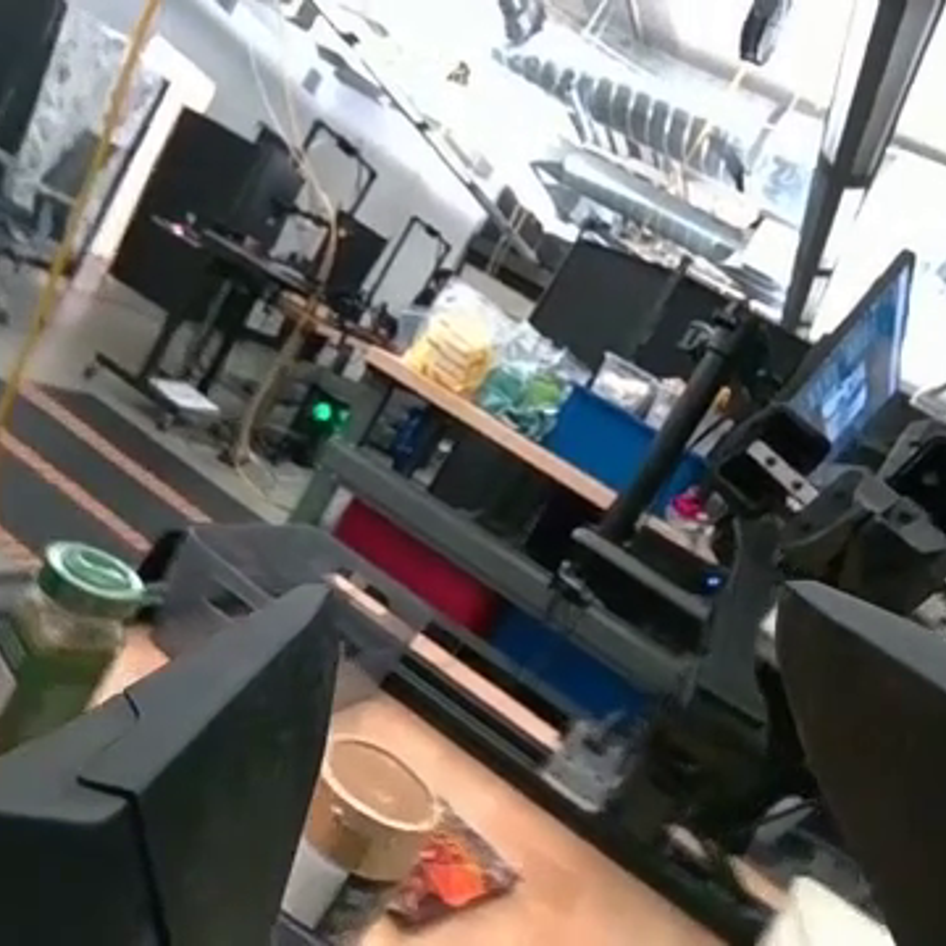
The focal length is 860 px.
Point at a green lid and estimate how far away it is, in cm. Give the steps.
Pixel: (95, 587)
Edge pixels: (42, 566), (144, 600)
Span in the image = √((144 - 42)² + (600 - 566)²) = 108 px
Physical span ≈ 4.6 cm
Depth = focal length × physical span / span in the image = 860 × 4.6 / 108 = 36.6 cm
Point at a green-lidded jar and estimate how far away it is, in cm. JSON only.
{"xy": [43, 668], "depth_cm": 37.2}
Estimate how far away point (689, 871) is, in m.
0.67
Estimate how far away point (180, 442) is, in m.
4.41
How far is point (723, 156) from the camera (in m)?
4.29
